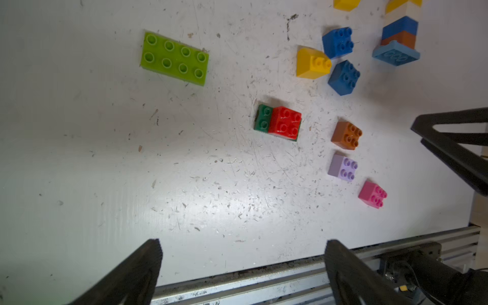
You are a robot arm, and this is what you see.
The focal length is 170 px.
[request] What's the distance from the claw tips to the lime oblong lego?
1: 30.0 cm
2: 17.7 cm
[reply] 2
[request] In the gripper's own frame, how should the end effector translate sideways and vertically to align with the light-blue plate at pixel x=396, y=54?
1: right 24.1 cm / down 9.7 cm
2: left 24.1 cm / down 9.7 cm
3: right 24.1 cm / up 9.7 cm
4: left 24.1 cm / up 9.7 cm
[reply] 3
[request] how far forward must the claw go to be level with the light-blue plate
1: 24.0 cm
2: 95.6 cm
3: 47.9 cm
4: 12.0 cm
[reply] 1
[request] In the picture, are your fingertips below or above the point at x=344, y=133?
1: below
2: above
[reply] 1
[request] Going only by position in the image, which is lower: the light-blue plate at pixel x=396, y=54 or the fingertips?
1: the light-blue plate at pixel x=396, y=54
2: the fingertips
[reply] 2
